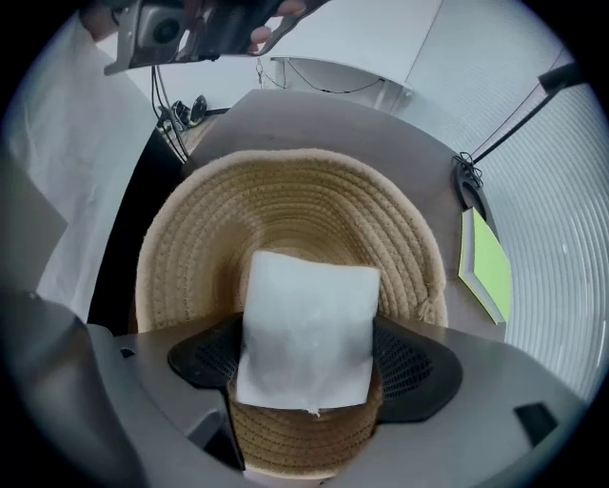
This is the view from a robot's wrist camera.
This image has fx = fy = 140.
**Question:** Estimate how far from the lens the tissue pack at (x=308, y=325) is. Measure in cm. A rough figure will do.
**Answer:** 7

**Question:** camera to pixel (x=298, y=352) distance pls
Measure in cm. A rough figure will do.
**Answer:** 7

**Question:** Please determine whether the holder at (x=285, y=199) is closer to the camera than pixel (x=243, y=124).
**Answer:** Yes

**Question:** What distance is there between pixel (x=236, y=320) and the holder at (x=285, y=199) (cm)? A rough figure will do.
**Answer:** 9

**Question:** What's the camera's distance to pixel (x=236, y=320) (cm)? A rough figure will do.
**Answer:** 7

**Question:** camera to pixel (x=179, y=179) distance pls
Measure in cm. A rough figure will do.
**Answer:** 16

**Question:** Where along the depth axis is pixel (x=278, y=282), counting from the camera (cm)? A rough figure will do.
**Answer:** 8

